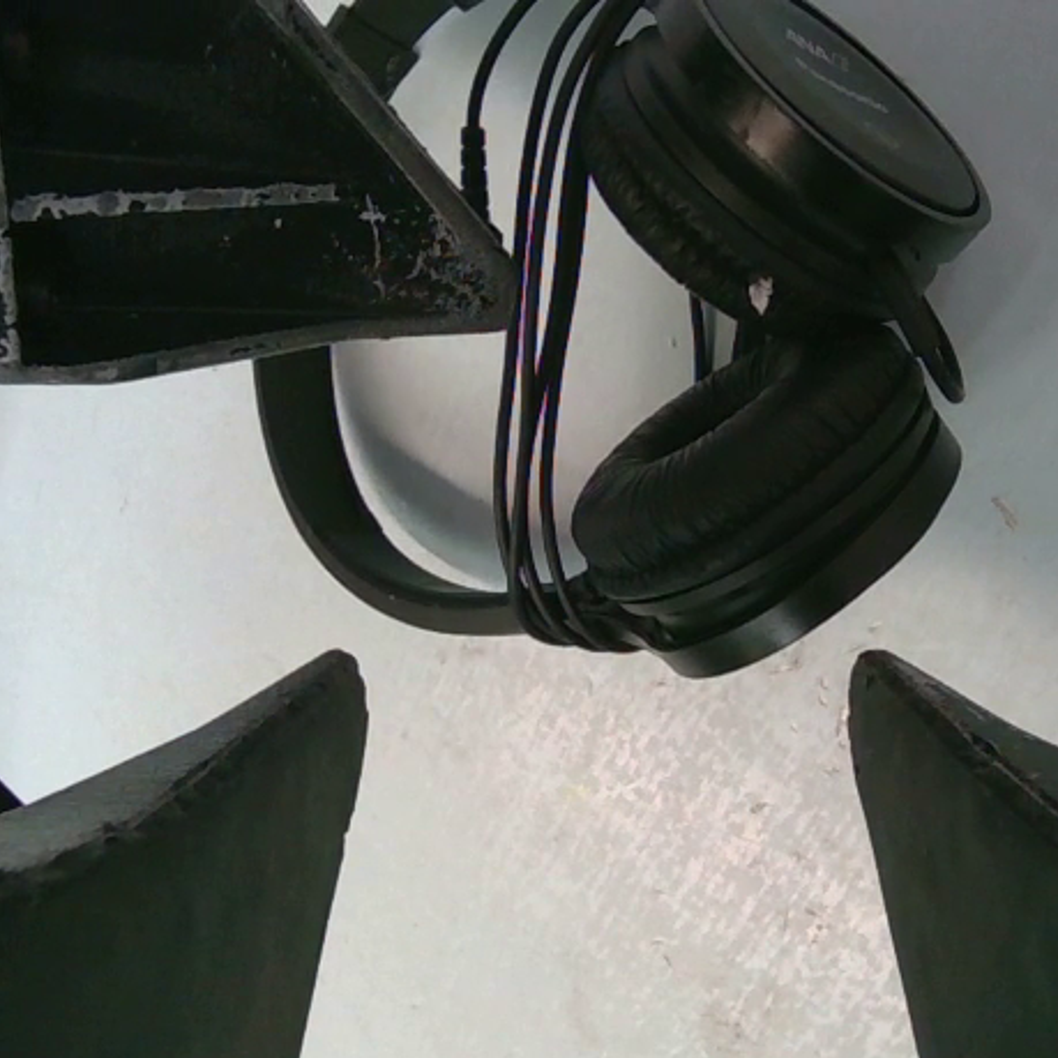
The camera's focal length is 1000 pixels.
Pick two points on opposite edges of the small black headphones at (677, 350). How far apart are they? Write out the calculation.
Physical size ≈ 14.2 cm
Endpoints: (434, 629), (904, 91)
Apparent size = sqrt((904 - 434)^2 + (629 - 91)^2) = 714 px
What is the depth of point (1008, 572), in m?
0.199
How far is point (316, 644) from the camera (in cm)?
27.8
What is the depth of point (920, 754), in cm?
11.3
